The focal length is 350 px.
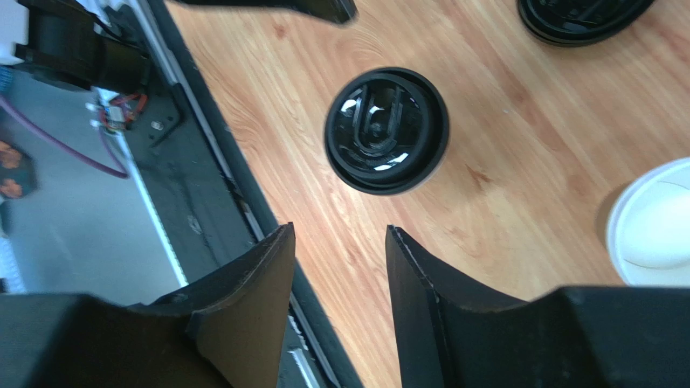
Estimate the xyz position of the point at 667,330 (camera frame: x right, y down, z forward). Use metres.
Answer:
(0.030, 0.013, 0.032)

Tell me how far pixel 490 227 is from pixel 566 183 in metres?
0.069

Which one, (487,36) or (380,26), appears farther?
(380,26)

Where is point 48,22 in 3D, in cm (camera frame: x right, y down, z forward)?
(-28.1, -16.4, 33.2)

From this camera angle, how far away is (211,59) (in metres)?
0.426

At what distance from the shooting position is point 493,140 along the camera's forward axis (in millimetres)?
302

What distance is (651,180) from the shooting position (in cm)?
17.7

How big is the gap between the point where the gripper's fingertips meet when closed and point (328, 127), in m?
0.116

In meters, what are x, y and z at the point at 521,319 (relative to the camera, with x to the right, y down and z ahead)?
(0.022, 0.016, 0.043)

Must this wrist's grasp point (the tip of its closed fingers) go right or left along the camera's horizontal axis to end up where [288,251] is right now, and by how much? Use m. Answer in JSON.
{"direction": "left", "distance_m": 0.019}

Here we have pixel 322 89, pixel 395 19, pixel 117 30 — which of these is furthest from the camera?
pixel 117 30

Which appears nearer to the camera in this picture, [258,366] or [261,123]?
[258,366]

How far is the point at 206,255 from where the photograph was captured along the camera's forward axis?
424mm

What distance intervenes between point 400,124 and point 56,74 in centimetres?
36.3

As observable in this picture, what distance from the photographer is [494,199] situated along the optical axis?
0.302 metres

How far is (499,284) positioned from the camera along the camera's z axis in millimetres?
301

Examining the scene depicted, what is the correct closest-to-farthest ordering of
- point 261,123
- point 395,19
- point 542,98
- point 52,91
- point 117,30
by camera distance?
point 542,98
point 395,19
point 261,123
point 117,30
point 52,91

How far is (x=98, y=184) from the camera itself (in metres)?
0.505

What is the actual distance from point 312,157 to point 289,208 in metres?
0.063

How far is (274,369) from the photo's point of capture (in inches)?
4.33

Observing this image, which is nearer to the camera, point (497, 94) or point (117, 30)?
point (497, 94)

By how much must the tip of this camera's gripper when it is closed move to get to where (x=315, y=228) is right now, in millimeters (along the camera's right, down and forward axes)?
(-26, 21, 222)

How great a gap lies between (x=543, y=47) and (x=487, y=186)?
123 mm

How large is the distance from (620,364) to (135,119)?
54.3 centimetres

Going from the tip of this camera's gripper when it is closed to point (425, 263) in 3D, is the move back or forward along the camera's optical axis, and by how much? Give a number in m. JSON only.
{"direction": "back", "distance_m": 0.051}

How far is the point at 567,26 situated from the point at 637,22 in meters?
0.057

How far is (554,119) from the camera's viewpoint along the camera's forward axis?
0.283 m
